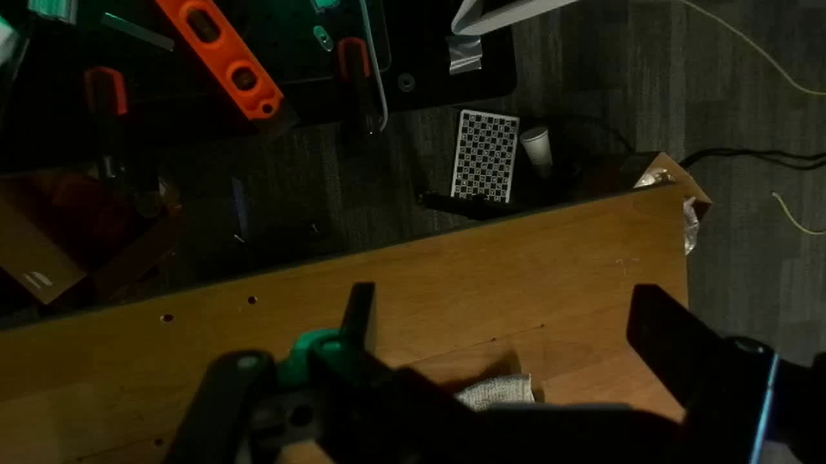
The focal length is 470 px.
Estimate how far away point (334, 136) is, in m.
1.326
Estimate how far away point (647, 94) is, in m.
1.622
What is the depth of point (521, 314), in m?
0.584
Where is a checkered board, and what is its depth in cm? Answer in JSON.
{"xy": [488, 129], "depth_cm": 145.7}
